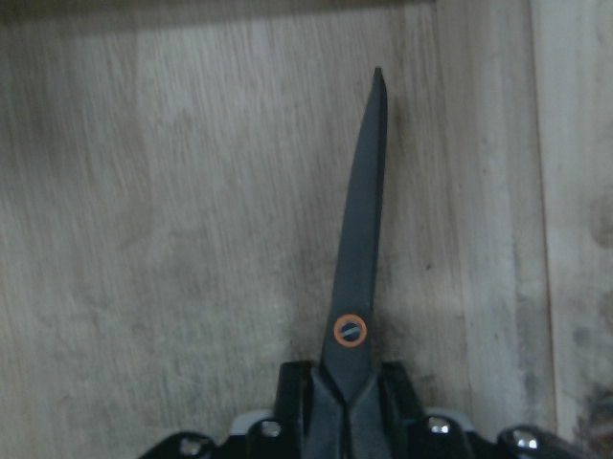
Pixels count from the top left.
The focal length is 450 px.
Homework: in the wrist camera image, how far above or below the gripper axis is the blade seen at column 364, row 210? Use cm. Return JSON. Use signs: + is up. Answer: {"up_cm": 6.5}
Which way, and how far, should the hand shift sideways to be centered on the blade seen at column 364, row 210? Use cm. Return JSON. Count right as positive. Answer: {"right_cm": 0.6}
